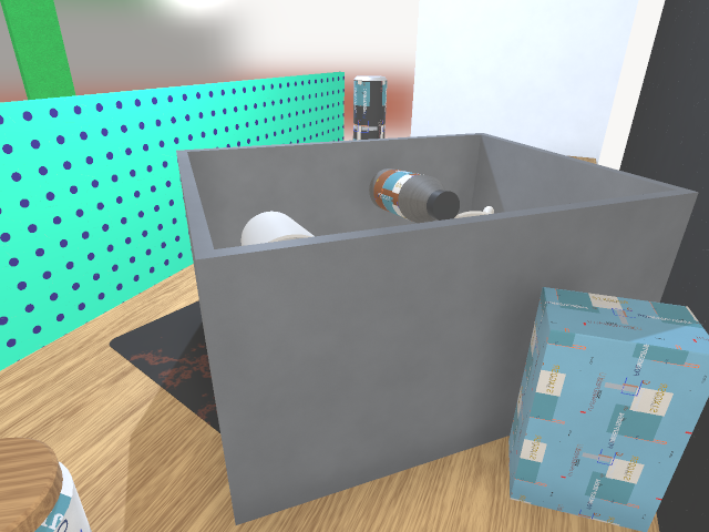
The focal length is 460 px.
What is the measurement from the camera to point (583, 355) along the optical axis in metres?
0.296

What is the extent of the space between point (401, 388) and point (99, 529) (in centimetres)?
24.8

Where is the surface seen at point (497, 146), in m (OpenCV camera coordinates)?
(0.186, -0.154, 0.589)

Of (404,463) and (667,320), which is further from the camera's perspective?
(404,463)

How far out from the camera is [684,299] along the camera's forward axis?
0.645 metres

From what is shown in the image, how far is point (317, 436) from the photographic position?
33.4cm

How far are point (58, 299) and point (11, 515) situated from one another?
2.523ft

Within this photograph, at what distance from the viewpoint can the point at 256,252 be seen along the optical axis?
0.843 ft

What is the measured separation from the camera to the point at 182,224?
1.130 m

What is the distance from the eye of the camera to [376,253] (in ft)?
0.941

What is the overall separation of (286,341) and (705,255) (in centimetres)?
59.6

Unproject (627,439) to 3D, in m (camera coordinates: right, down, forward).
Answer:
(0.188, 0.119, 0.313)

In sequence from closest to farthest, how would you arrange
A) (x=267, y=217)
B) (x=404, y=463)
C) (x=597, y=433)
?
(x=597, y=433)
(x=404, y=463)
(x=267, y=217)

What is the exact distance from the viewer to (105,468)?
387mm

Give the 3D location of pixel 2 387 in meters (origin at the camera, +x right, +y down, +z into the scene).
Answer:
(-0.367, 0.127, 0.475)

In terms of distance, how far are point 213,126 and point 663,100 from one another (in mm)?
1086

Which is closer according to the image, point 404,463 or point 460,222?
point 460,222

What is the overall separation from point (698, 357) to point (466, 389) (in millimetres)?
159

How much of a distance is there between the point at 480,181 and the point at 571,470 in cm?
40.1

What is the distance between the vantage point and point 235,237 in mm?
551

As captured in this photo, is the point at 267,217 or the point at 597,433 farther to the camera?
the point at 267,217

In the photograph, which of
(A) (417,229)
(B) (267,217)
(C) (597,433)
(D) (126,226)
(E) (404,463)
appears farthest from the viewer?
(D) (126,226)

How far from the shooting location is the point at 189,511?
1.155 feet
